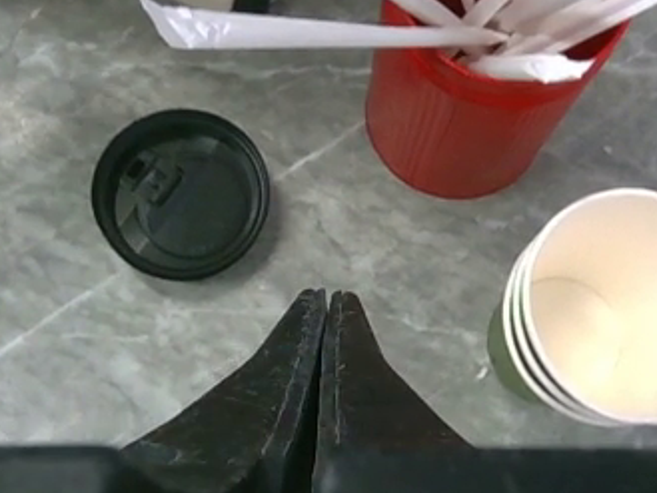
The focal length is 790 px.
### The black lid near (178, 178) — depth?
Somewhere near 429 millimeters.

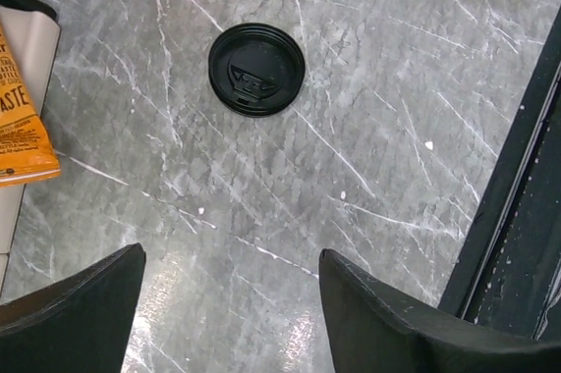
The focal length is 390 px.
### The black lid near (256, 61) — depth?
Somewhere near 376 millimeters.

